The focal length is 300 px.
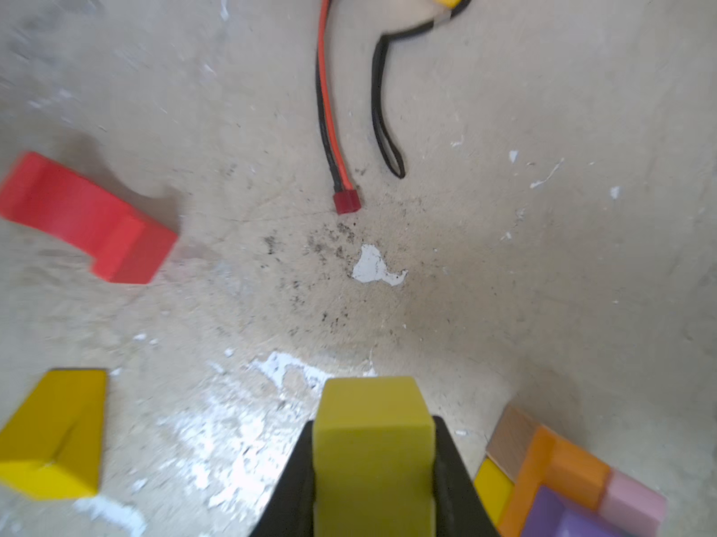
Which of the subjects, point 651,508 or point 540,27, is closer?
point 651,508

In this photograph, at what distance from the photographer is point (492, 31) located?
0.636ft

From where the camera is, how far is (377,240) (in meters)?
0.177

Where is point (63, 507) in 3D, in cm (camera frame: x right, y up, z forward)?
(-14.6, -11.1, 15.5)

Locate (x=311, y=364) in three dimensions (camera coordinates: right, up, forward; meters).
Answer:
(-0.026, -0.050, 0.169)

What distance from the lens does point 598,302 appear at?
184 mm

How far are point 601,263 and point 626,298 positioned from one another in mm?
26

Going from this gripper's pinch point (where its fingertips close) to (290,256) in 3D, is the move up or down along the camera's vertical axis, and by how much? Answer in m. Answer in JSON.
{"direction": "up", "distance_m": 0.057}

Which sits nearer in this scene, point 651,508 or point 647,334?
point 651,508

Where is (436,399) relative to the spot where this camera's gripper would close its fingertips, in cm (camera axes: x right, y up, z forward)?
(4.3, -2.0, 7.7)

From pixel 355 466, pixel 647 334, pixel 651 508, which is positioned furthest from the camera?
pixel 647 334

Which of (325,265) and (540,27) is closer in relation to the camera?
(325,265)

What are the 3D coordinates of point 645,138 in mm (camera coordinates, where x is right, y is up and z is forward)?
(192, 81, 196)

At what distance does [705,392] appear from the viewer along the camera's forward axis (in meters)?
0.184

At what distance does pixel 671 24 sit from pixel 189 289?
0.358 m

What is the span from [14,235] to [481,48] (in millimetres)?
286

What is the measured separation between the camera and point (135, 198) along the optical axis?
169mm

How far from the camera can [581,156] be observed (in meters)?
0.191

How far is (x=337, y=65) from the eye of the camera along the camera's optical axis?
184 millimetres

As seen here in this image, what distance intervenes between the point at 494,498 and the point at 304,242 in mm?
158

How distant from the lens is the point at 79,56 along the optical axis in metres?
0.173

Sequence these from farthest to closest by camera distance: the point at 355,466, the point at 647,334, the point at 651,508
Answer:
the point at 647,334 → the point at 651,508 → the point at 355,466

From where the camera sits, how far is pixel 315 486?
70 mm

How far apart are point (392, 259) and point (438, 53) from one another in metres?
0.127

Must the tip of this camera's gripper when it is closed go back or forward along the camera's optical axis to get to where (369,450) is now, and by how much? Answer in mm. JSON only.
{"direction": "back", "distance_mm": 24}

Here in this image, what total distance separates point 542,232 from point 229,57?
0.213 metres

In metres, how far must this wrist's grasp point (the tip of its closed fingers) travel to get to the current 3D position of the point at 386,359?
0.078
